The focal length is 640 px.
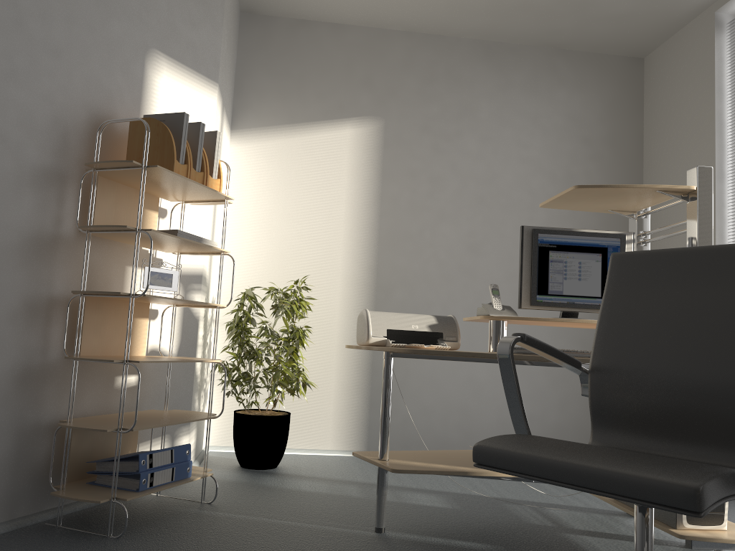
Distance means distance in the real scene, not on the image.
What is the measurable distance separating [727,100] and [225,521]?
376cm

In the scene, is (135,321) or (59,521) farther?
(135,321)

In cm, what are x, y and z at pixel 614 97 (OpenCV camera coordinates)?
(183, -133, 473)

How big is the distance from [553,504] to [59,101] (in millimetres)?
2881

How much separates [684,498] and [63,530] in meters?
2.15

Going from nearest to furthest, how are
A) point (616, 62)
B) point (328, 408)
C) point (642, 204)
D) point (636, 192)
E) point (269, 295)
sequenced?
1. point (636, 192)
2. point (642, 204)
3. point (269, 295)
4. point (328, 408)
5. point (616, 62)

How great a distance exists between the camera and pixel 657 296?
5.59ft

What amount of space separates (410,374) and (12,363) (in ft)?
8.48

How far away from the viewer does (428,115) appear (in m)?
4.53

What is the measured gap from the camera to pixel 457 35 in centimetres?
460

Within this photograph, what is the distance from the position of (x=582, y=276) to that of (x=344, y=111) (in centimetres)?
228

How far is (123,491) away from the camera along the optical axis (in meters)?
2.41

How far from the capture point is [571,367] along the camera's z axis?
1.74 m

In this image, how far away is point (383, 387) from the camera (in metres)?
2.58

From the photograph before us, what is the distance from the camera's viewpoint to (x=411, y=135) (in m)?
4.50

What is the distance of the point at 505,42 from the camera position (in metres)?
4.67

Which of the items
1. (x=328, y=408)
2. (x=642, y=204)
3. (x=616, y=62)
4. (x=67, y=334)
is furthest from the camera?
(x=616, y=62)

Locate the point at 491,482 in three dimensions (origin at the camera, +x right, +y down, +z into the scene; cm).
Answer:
(70, 117, 360)

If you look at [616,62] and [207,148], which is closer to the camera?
[207,148]

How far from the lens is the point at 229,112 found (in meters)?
4.19

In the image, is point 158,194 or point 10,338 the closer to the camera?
point 10,338

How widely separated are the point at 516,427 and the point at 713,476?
1.73 ft

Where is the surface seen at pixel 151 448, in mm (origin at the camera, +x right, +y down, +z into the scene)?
(-1005, 802, 2956)
